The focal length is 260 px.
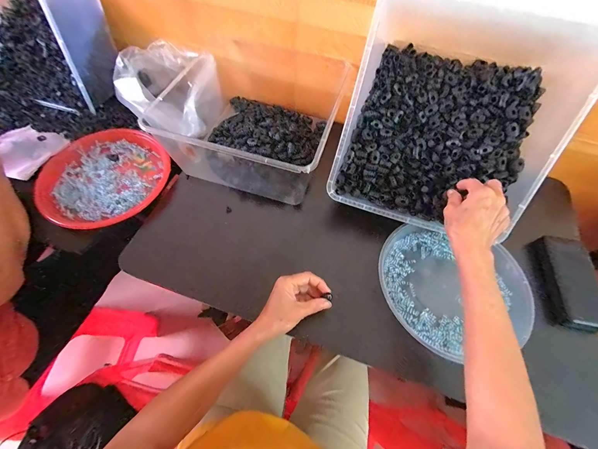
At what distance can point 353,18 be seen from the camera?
1.481ft

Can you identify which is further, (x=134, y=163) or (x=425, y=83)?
(x=134, y=163)

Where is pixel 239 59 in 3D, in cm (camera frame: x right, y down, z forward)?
(-14.1, -39.1, 61.3)

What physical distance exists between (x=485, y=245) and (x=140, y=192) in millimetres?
591

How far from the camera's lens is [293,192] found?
1.695 ft

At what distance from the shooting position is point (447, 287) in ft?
1.466

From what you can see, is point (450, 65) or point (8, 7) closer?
point (450, 65)

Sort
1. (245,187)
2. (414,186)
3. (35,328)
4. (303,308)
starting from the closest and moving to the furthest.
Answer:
(303,308)
(414,186)
(245,187)
(35,328)

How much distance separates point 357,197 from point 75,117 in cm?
65.9

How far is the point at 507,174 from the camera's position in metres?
0.403

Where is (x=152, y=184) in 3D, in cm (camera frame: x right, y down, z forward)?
(-29.7, -8.0, 52.4)

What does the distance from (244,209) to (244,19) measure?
0.388 metres

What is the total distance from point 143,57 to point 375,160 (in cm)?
58.2

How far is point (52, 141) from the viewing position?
1.913 feet

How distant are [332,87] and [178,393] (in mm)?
615

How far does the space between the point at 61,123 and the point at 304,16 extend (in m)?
0.607

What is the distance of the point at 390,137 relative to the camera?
451 mm

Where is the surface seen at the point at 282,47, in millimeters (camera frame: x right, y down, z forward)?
(-36, -373, 546)

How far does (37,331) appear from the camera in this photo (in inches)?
22.55

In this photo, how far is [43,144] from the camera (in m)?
0.579

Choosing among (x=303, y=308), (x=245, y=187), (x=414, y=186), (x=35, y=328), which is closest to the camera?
(x=303, y=308)

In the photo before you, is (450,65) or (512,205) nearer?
(512,205)

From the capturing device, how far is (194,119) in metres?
0.544
